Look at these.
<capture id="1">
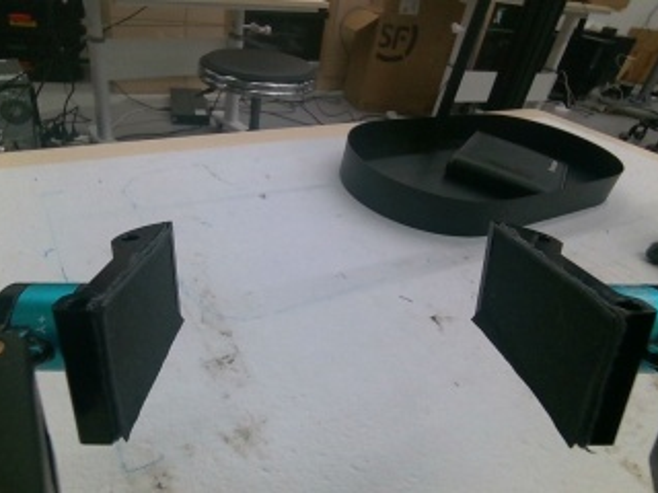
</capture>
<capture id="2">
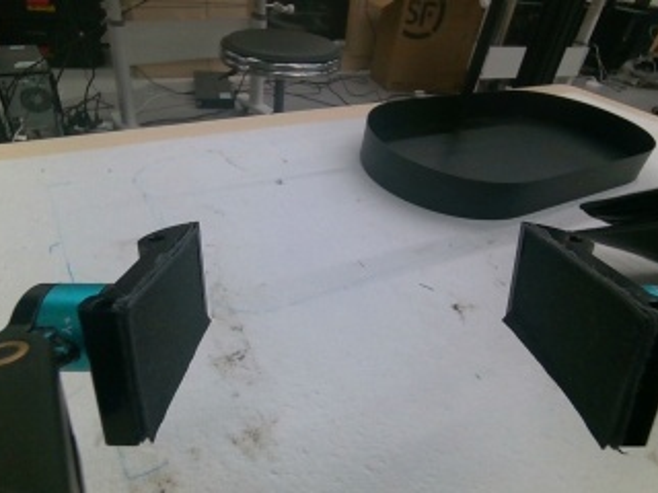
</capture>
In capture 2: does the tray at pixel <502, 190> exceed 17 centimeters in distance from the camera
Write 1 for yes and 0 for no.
1

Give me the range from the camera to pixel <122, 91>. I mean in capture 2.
169.2 centimeters

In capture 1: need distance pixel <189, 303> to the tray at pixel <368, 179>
17.2 centimeters

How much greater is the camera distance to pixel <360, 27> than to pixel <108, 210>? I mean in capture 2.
250.9 centimeters

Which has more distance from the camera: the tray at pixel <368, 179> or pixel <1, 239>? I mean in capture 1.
the tray at pixel <368, 179>

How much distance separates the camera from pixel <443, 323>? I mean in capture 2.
23.1 centimeters

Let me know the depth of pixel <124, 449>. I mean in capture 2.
15.9 centimeters

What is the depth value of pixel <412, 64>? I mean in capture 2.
269.1 centimeters

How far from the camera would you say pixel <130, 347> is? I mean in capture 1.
7.7 centimeters

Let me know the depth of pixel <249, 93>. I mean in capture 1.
109.2 centimeters

